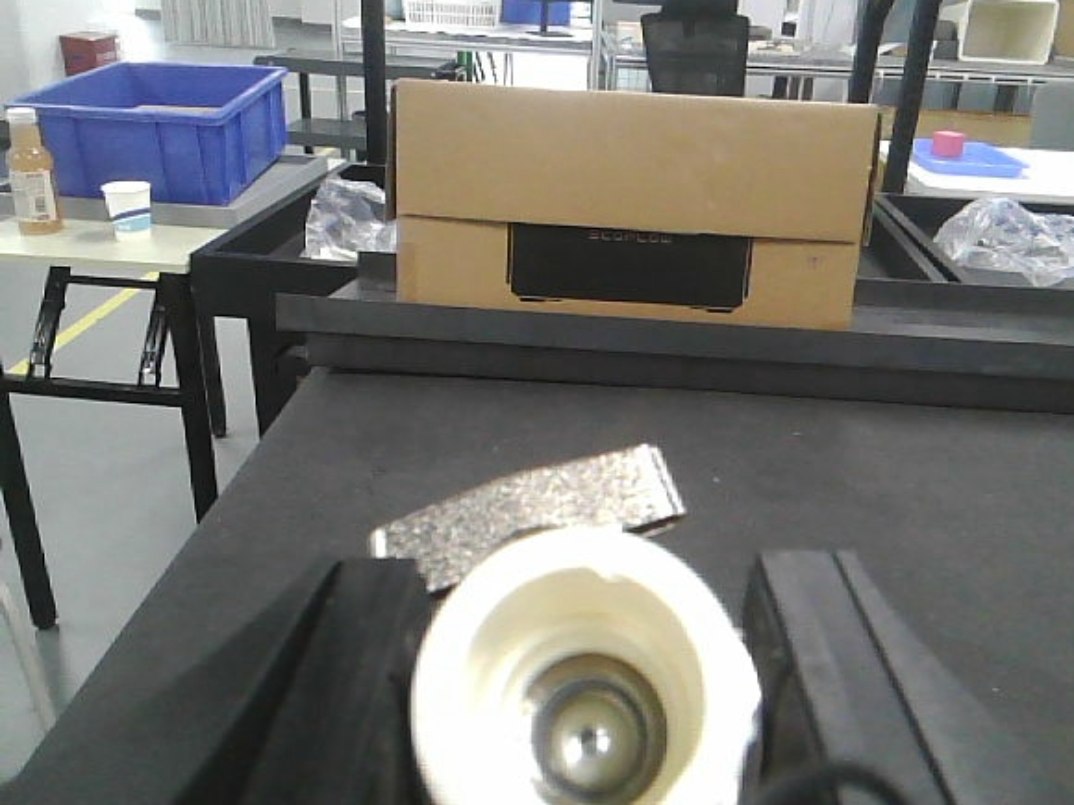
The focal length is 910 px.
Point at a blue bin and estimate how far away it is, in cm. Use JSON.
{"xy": [158, 123], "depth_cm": 139.9}
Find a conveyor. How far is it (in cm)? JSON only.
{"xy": [1000, 559], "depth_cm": 70.3}
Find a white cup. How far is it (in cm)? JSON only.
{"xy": [584, 678], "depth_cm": 10.4}
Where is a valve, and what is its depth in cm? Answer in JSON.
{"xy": [473, 668], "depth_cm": 9.5}
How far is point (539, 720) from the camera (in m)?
0.100
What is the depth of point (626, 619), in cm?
10.4
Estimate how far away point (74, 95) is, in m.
1.499
